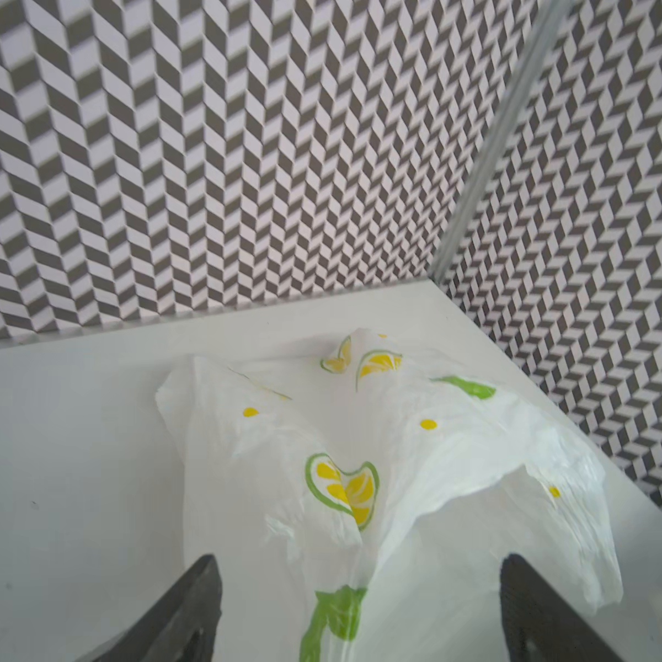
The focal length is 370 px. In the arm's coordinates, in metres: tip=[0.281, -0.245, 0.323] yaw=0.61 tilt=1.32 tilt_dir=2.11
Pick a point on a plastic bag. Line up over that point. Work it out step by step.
Plastic bag: pixel (380, 431)
Spot straight below the gripper: below the image
Gap right in the image ≈ 0.056 m
Gap up in the image ≈ 0.138 m
Image right, in the arm's axes = (cos(yaw), sin(yaw)) = (cos(0.61), sin(0.61)) = (0.820, 0.573)
Image up, in the arm's axes = (-sin(yaw), cos(yaw)) = (-0.573, 0.820)
Move = gap right × image right + gap up × image up = 0.056 × (0.820, 0.573) + 0.138 × (-0.573, 0.820) = (-0.033, 0.145) m
Target = tip + move = (0.281, -0.245) + (-0.033, 0.145) = (0.248, -0.100) m
Length of the move = √((-0.033)² + 0.145²) = 0.149 m
Lined up to begin with (within 0.02 m)? 0.149 ≥ 0.02, so no
